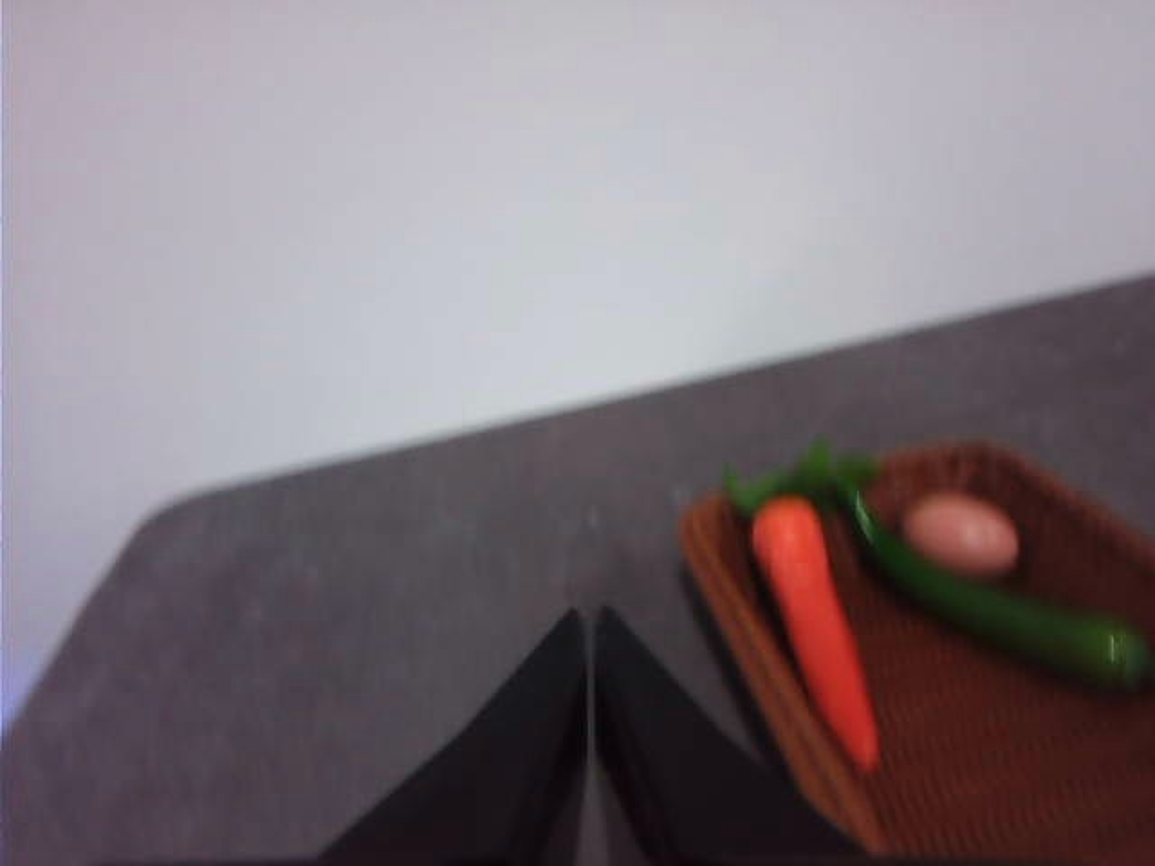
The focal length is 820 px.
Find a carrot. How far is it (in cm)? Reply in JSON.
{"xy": [816, 623], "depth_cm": 38.5}
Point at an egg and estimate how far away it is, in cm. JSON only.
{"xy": [960, 534], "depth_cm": 42.9}
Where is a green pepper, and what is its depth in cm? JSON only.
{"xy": [993, 605], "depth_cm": 38.9}
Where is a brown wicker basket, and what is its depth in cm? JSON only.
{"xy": [975, 760], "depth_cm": 34.8}
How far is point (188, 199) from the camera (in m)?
0.656
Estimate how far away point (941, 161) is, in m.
0.745
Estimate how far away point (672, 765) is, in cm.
7.9
